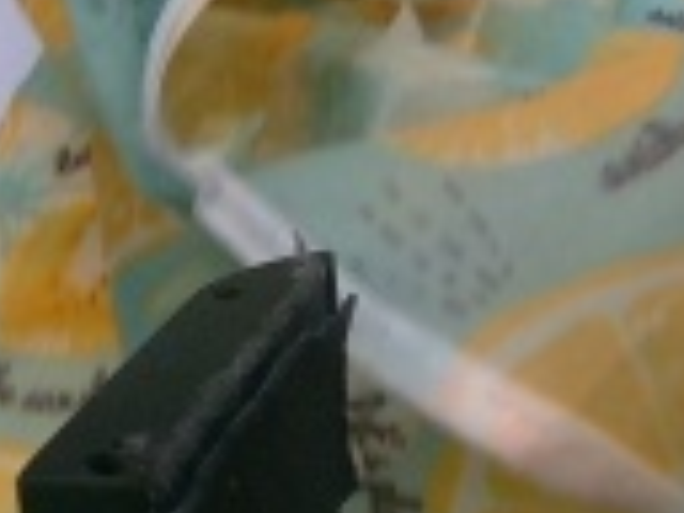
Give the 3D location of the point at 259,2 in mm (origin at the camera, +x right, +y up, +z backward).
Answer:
(-10, 34, -163)

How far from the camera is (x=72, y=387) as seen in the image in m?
0.191

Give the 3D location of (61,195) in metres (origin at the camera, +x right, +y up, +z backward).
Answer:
(-0.048, 0.011, -0.227)

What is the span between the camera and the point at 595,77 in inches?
5.16

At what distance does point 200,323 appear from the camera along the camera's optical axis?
0.294 feet

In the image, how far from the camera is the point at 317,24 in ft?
0.537

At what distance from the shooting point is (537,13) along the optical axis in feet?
0.621

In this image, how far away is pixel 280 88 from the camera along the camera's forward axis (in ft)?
0.547

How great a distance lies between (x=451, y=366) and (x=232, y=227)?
0.025m

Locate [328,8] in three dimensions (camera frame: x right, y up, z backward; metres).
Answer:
(-0.001, 0.034, -0.164)

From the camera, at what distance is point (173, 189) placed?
0.414 feet

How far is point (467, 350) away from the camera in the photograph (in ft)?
0.381

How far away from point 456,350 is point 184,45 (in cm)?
4.2

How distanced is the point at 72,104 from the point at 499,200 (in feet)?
0.448

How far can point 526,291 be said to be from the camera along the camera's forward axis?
4.62 inches

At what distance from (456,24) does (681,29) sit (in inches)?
1.58

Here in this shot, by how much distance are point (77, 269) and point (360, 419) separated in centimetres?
8.3
